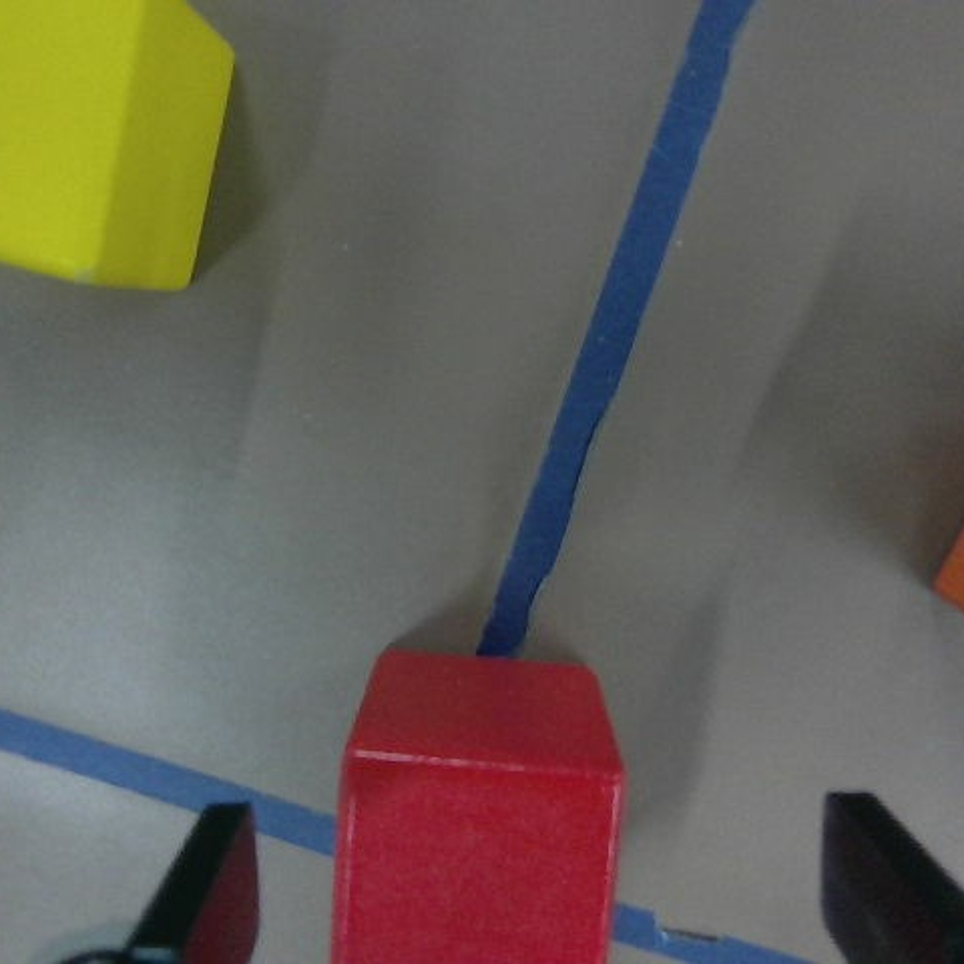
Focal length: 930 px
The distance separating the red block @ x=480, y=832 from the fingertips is 1 cm.
